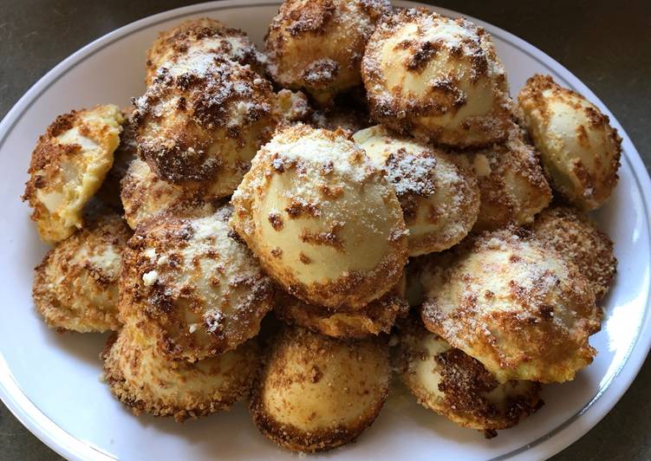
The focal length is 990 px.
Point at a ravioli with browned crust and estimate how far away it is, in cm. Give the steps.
Position in the image: (512, 307)
Opposite edges: (426, 263), (594, 350)
Apparent size = sqrt((594 - 426)^2 + (350 - 263)^2) = 189 px
True size ≈ 6.0 cm
Distance = focal length * true size / apparent size = 990 * 6.0 / 189 = 31.4 cm
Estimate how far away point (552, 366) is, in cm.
31.1
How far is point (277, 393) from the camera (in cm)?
32.8
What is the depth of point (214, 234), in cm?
32.1
